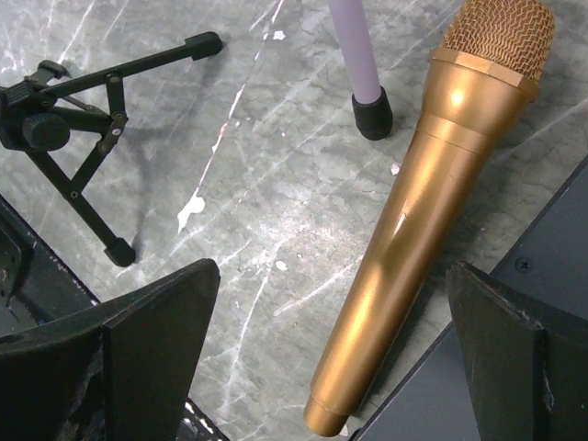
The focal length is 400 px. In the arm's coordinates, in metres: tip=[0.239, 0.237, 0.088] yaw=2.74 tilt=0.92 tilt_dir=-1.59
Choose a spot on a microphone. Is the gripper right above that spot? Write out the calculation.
Microphone: at (490, 55)
Going straight down, the gripper lands at: (378, 254)
Gap right in the image ≈ 0.052 m
Gap up in the image ≈ 0.082 m
Image right, in the arm's axes = (cos(yaw), sin(yaw)) = (cos(2.74), sin(2.74)) = (-0.920, 0.391)
Image up, in the arm's axes = (-sin(yaw), cos(yaw)) = (-0.391, -0.920)
Move = gap right × image right + gap up × image up = 0.052 × (-0.920, 0.391) + 0.082 × (-0.391, -0.920) = (-0.080, -0.055) m
New position = tip + move = (0.239, 0.237) + (-0.080, -0.055) = (0.159, 0.182) m
Distance to move = √((-0.080)² + (-0.055)²) = 0.097 m
Lined up (within 0.02 m)? 0.097 ≥ 0.02, so no
